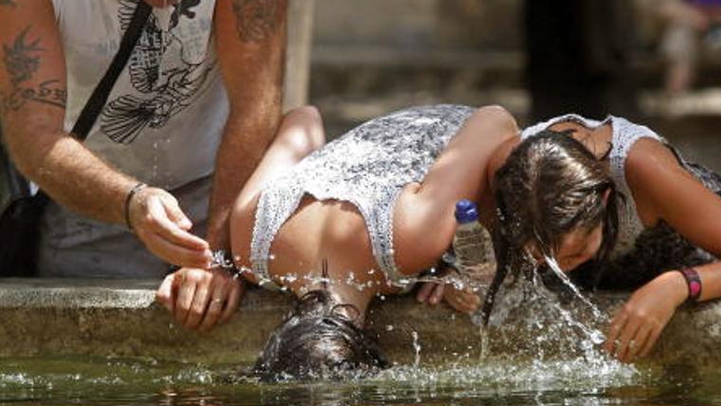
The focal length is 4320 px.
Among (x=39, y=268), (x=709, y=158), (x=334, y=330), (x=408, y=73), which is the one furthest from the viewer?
(x=408, y=73)

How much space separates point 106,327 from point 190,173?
2.59 ft

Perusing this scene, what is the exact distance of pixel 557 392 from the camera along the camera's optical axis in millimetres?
10212

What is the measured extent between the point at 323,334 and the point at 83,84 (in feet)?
4.87

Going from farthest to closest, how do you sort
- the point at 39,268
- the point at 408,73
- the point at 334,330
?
the point at 408,73, the point at 39,268, the point at 334,330

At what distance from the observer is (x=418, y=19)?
3687 centimetres

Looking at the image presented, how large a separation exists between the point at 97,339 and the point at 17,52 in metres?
0.83

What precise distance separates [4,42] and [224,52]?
67 cm

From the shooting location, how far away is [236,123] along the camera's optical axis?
1117 centimetres

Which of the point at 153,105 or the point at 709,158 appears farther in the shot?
the point at 709,158

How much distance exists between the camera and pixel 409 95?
34.6 meters

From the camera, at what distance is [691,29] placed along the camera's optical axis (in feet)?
118

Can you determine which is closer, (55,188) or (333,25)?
(55,188)

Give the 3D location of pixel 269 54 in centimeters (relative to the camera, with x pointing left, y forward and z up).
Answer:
(24, 1135, 39)

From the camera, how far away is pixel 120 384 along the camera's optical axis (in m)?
10.7

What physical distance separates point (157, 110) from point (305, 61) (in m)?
3.50

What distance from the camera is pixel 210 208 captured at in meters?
11.3

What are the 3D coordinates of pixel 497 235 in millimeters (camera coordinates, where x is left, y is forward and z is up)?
(-332, 10477, -79)

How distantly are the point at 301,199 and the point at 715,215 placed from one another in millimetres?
1060

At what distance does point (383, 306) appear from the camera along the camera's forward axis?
1093 centimetres

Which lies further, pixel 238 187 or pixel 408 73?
pixel 408 73

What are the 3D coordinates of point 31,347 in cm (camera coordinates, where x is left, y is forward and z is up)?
(86, 1133, -38)

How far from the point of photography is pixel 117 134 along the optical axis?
11.6 m
